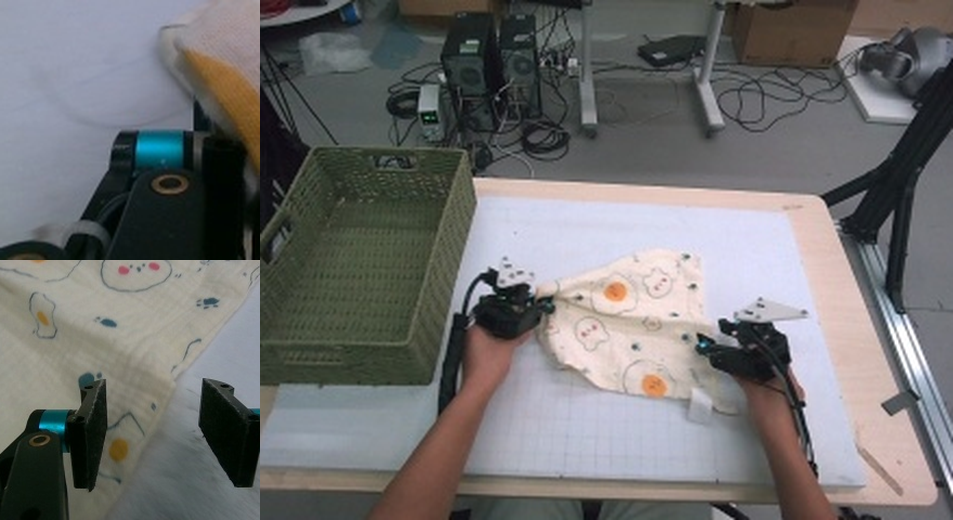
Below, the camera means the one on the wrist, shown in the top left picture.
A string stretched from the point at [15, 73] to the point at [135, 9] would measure 49 mm.
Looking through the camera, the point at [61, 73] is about 146 mm away.
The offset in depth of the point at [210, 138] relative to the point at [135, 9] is -76 mm.
